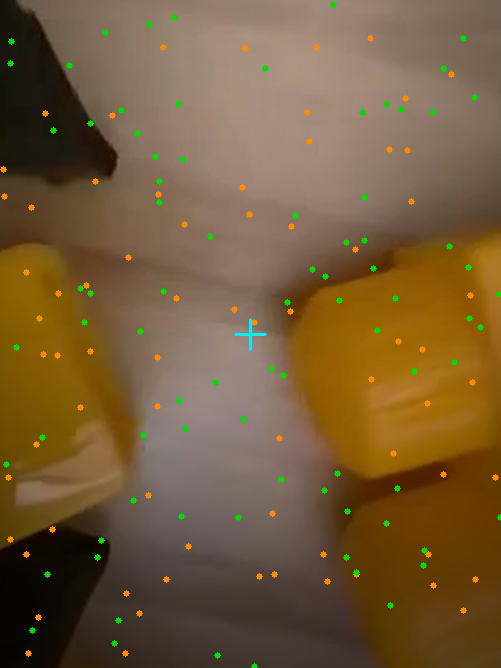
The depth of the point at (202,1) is ninety-one millimetres.
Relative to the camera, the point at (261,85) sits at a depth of ninety-three millimetres.
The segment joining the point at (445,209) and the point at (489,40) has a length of twenty-three millimetres.
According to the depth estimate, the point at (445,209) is ninety-seven millimetres from the camera.
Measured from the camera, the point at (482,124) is ninety-five millimetres away.
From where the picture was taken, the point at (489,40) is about ninety-four millimetres away.
